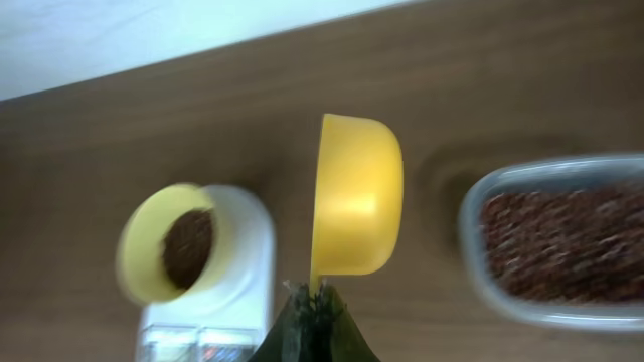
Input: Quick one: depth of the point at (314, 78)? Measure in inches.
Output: about 18.0 in
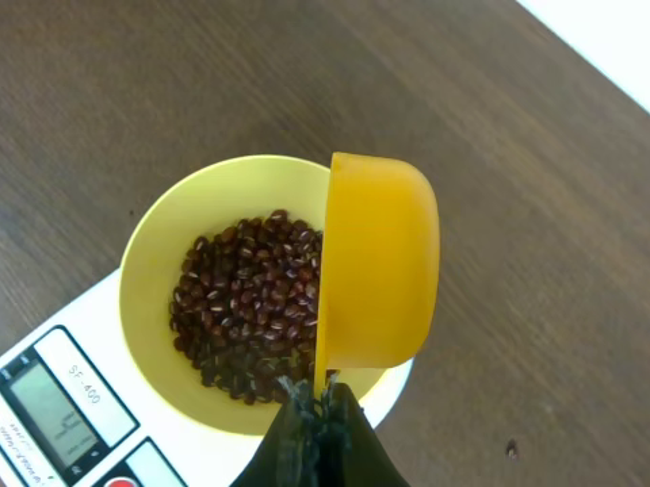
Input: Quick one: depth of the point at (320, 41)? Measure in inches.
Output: about 13.3 in
